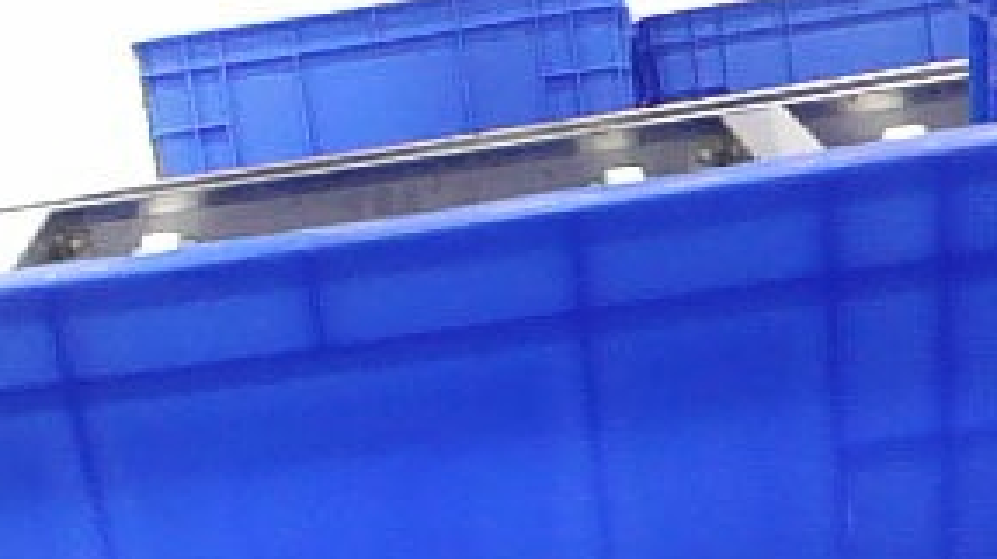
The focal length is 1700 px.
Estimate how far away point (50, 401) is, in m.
0.46
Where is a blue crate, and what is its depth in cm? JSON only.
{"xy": [526, 53], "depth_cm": 140.8}
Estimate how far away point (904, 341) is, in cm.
44.5
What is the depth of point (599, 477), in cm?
46.1
